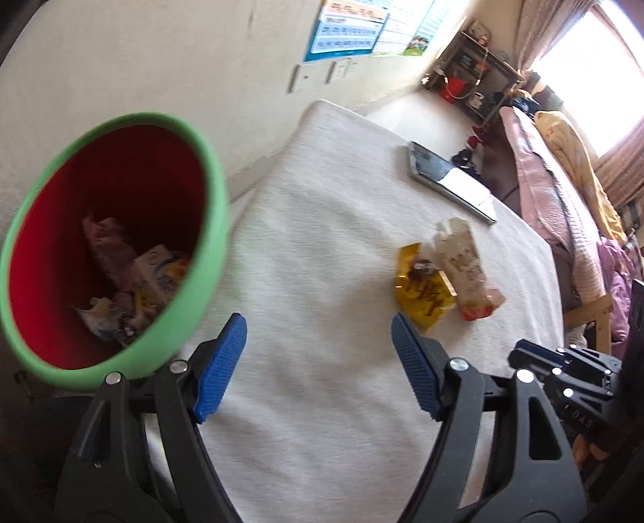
| depth margin the spot at (x=407, y=177) over the spot at (x=316, y=396) | 12.8 centimetres |
| distance from the spot at (x=242, y=176) to the spot at (x=461, y=279) | 63.6 centimetres |
| the spot at (x=287, y=373) depth estimate | 15.2 centimetres |
| camera proximity the spot at (x=461, y=279) vs the spot at (x=216, y=368) | The spot at (x=216, y=368) |
| real distance the spot at (x=407, y=177) to the spot at (x=299, y=100) | 51.8 centimetres |
| viewer distance to the spot at (x=242, y=176) | 66.9 centimetres |
| measured depth of the spot at (x=299, y=100) | 62.1 centimetres |
